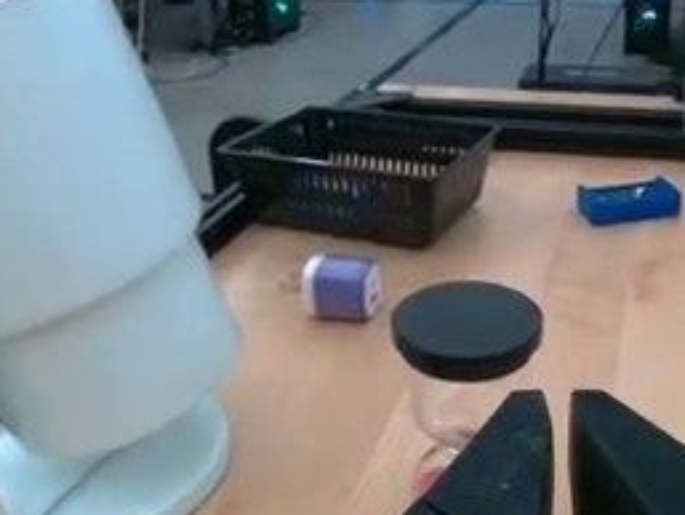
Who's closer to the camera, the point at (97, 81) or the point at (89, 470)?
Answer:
the point at (97, 81)
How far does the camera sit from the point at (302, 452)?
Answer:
Somewhere near 0.364m.
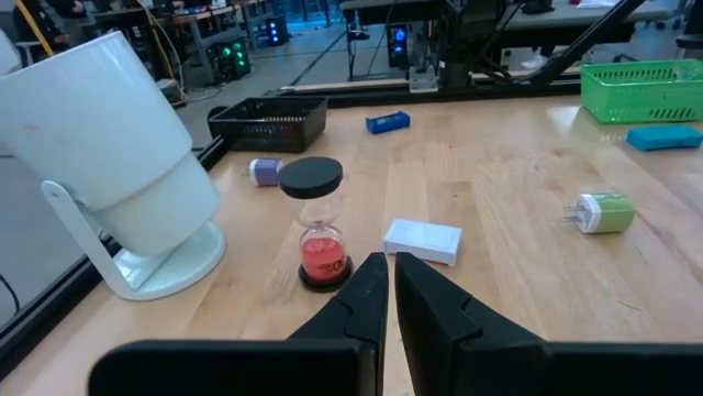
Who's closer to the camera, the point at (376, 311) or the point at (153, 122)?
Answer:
the point at (376, 311)
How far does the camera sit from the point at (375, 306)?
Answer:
Somewhere near 0.070m.
